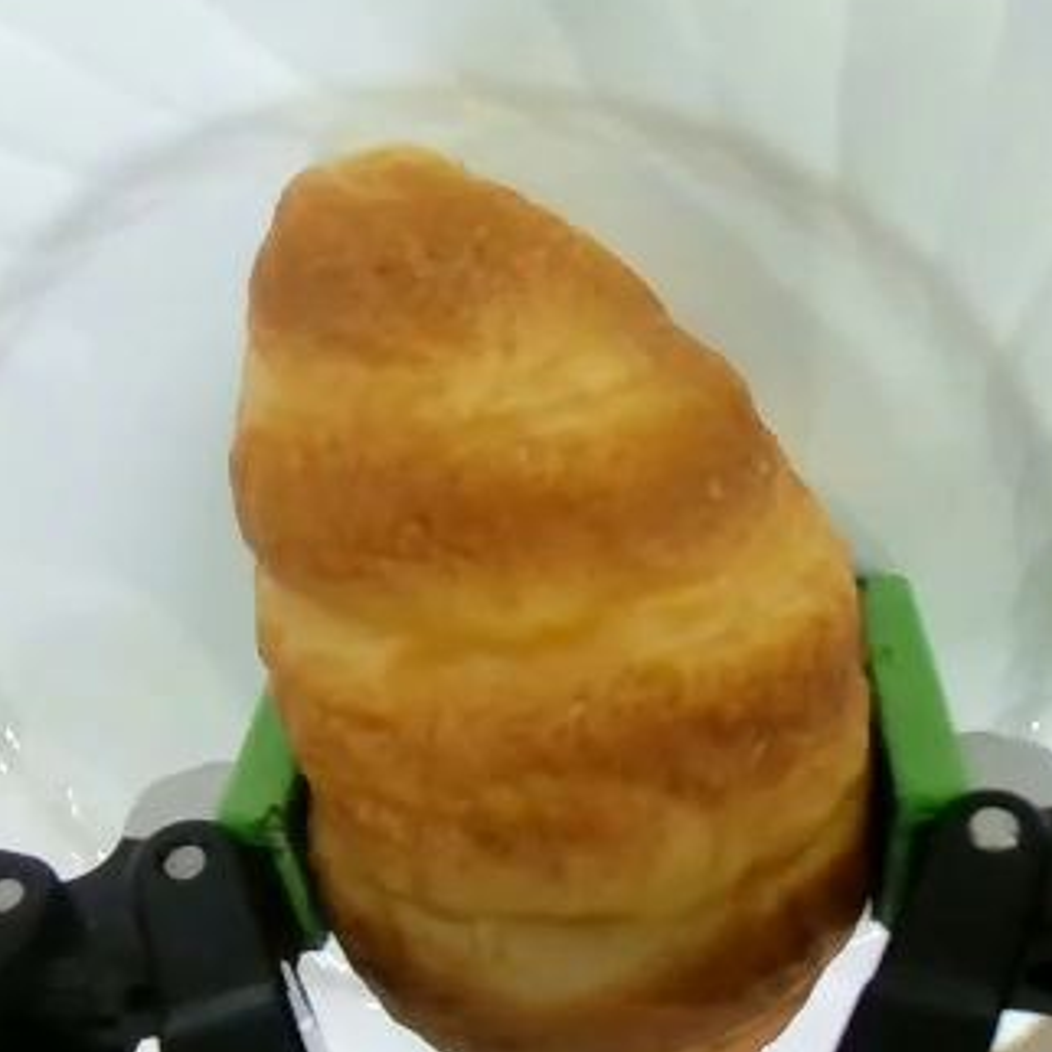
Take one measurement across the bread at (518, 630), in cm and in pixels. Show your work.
Physical size ≈ 5.4 cm
Endpoints: (265, 671), (852, 578)
Apparent size = √((852 − 265)² + (671 − 578)²) = 594 px
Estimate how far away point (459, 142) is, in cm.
10.4
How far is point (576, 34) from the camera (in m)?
0.098
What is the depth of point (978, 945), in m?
0.083
